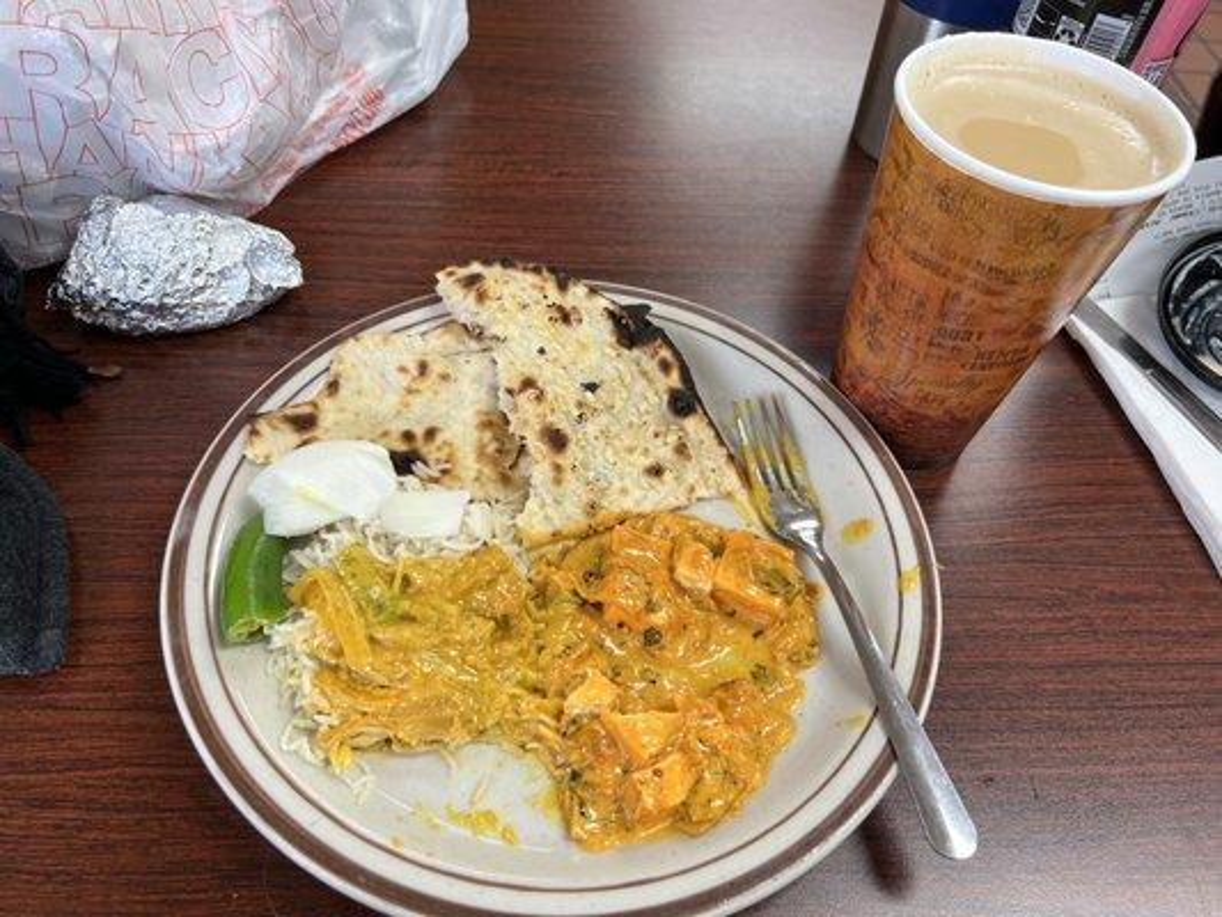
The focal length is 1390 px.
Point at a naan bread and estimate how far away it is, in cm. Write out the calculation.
Pixel: (590, 400)
Opposite edges: (478, 262), (675, 507)
Apparent span = √((675 − 478)² + (507 − 262)²) = 314 px
Actual span ≈ 11.3 cm
Depth = focal length × actual span ÷ apparent span = 1390 × 11.3 ÷ 314 = 50.0 cm
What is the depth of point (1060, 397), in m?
0.540
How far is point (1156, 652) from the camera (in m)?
0.466
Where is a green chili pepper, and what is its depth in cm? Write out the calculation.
Pixel: (253, 583)
Opposite edges: (239, 643), (262, 516)
Apparent span = √((262 − 239)² + (643 − 516)²) = 129 px
Actual span ≈ 4.0 cm
Depth = focal length × actual span ÷ apparent span = 1390 × 4.0 ÷ 129 = 43.1 cm
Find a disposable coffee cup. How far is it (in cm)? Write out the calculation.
Pixel: (993, 223)
Opposite edges: (883, 434), (1090, 53)
Apparent span = √((1090 − 883)² + (434 − 53)²) = 434 px
Actual span ≈ 13.9 cm
Depth = focal length × actual span ÷ apparent span = 1390 × 13.9 ÷ 434 = 44.5 cm
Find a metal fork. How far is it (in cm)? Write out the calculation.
Pixel: (808, 537)
Opposite edges: (743, 400), (964, 858)
Apparent span = √((964 − 743)² + (858 − 400)²) = 509 px
Actual span ≈ 17.4 cm
Depth = focal length × actual span ÷ apparent span = 1390 × 17.4 ÷ 509 = 47.5 cm
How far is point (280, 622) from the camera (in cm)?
43.8
